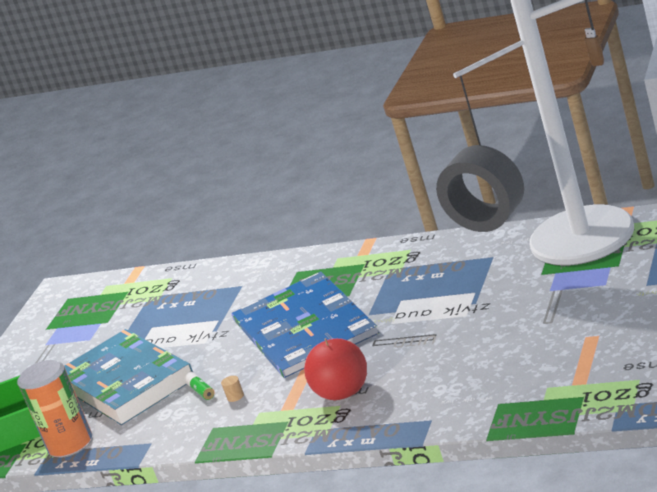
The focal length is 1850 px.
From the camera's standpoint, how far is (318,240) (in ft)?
14.57

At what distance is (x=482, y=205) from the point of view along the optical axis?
2.55 meters

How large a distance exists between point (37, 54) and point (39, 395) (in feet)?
11.56

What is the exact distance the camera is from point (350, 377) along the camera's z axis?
94.75 inches

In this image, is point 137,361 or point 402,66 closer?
point 137,361

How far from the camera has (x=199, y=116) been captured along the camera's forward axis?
5.37 meters

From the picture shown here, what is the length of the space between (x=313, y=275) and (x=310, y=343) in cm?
19.8

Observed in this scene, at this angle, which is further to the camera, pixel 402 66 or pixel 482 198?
pixel 402 66

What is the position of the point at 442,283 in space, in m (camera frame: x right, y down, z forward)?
(0.162, 0.053, 2.644)

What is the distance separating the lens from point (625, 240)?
8.483 feet

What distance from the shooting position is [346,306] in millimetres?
2639

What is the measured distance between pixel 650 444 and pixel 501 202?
1.420ft

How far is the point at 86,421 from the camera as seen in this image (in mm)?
2534

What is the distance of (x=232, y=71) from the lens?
220.58 inches

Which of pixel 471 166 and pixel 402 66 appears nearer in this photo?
pixel 471 166

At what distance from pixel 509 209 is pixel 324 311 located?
32.9 cm

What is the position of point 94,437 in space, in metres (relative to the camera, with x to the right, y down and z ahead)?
(-0.321, 0.264, 2.547)
